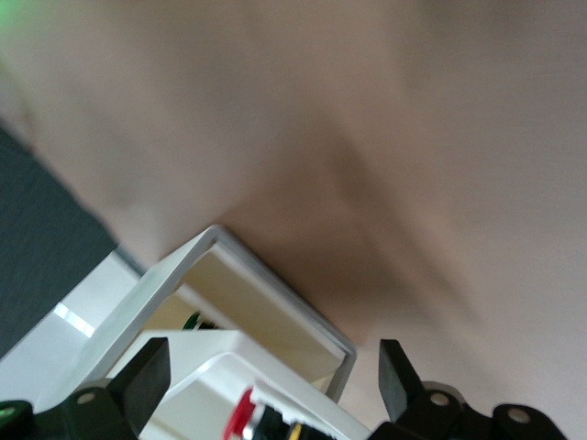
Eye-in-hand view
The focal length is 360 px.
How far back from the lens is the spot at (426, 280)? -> Approximately 12.4 inches.
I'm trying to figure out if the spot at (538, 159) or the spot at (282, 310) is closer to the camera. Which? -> The spot at (538, 159).
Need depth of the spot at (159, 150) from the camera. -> Approximately 15.5 inches.
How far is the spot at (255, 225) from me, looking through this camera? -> Approximately 15.9 inches.
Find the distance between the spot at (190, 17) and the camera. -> Approximately 9.3 inches.
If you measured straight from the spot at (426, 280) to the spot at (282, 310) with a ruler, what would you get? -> Approximately 8.9 inches.
